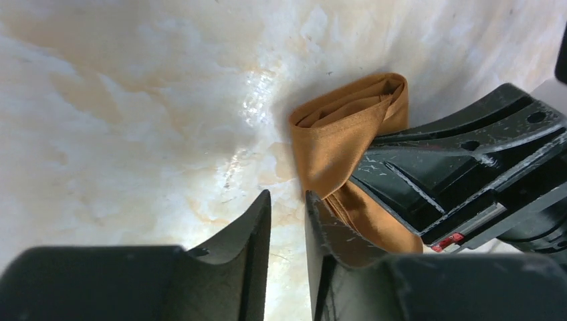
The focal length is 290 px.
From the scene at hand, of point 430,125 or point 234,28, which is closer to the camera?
point 234,28

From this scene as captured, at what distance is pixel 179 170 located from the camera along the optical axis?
15.5 cm

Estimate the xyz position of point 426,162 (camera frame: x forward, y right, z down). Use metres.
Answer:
(0.173, 0.083, 0.001)

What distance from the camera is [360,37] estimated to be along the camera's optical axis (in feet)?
0.55

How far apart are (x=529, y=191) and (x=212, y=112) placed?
7.01 inches

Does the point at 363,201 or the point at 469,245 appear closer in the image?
the point at 469,245

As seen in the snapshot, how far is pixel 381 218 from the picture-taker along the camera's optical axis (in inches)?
8.93

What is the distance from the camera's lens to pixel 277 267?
0.23 meters

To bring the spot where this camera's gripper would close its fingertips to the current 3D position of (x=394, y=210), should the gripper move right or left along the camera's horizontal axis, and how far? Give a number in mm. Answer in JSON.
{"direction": "right", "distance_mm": 68}

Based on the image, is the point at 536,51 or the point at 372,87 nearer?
the point at 372,87

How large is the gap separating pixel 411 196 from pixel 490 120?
64mm

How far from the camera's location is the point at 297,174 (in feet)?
0.64

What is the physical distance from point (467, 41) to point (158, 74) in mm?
212

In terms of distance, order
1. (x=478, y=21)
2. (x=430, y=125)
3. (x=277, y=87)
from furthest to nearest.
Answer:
(x=478, y=21)
(x=430, y=125)
(x=277, y=87)

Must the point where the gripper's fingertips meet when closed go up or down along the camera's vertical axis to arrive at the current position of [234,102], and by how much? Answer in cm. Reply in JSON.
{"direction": "up", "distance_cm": 5.0}

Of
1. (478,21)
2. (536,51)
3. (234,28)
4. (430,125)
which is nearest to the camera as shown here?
(234,28)

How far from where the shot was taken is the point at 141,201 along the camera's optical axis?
0.15 meters

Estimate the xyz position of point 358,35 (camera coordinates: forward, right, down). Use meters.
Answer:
(0.167, 0.041, -0.073)

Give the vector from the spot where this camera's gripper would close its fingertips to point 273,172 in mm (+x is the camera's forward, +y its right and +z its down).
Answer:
(35, -9, -12)

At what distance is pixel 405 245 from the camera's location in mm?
236

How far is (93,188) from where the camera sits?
0.14 m

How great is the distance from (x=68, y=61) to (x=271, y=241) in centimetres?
15.7

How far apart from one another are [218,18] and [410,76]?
0.444ft

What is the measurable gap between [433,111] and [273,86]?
142 mm

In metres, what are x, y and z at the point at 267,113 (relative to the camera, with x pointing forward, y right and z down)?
(0.163, -0.012, -0.027)

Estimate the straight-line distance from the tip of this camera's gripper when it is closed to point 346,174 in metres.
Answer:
0.04

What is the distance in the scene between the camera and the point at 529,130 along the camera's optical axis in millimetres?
148
